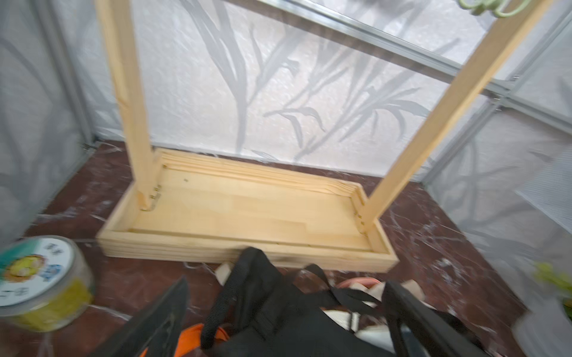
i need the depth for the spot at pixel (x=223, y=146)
25.2 inches.

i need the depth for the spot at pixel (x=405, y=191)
29.9 inches.

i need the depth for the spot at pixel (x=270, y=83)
21.5 inches.

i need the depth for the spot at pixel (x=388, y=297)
3.6 inches.

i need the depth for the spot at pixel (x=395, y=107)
25.9 inches.

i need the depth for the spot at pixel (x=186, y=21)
17.1 inches.

